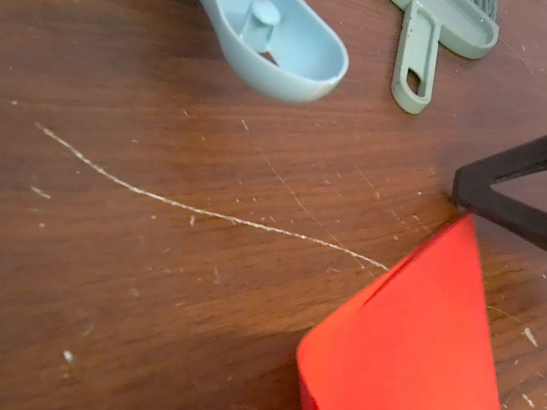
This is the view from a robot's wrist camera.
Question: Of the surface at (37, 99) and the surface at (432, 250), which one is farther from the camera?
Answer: surface at (432, 250)

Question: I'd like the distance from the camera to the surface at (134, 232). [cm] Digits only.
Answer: 11.6

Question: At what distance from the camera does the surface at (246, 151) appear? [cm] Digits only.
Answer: 14.8

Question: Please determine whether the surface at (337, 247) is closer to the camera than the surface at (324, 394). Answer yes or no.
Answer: no

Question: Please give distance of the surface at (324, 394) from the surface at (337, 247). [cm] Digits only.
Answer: 5.3

